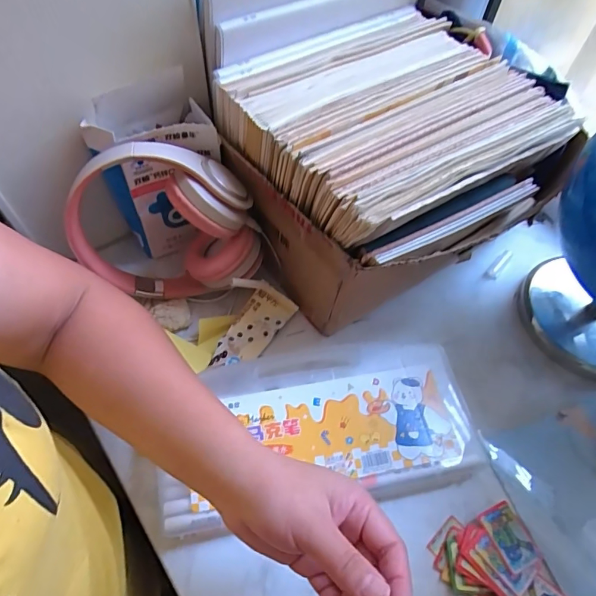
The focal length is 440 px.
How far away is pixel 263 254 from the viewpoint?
19.42 inches

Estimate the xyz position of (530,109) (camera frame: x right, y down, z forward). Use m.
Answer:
(0.221, -0.178, 0.419)

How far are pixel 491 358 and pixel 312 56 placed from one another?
364 mm

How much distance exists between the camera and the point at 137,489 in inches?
15.60

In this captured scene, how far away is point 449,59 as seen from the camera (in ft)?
1.483

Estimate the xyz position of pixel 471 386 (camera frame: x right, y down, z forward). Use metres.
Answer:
(0.182, 0.093, 0.463)

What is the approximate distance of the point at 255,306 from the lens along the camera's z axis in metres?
0.473

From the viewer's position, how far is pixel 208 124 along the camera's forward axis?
41.7cm

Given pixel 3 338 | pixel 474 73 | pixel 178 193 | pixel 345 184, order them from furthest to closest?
pixel 474 73
pixel 178 193
pixel 345 184
pixel 3 338

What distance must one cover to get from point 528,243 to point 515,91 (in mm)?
211

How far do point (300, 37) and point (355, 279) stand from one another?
26.5 cm

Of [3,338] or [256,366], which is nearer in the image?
[3,338]

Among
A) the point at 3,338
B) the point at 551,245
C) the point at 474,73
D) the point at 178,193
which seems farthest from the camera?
the point at 551,245

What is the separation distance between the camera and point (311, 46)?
0.449 m

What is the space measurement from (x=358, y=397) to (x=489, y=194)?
9.03 inches

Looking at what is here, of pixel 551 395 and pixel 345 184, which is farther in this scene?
pixel 551 395

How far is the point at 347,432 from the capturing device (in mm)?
400

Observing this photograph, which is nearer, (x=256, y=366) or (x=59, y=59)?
(x=256, y=366)

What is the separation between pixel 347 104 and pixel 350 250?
13.8 cm

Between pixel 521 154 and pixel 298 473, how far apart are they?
0.326 metres

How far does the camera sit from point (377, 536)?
26.4cm

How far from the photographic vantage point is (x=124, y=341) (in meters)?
0.317

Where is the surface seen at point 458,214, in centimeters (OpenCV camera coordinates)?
(14.6, -7.6, 40.2)
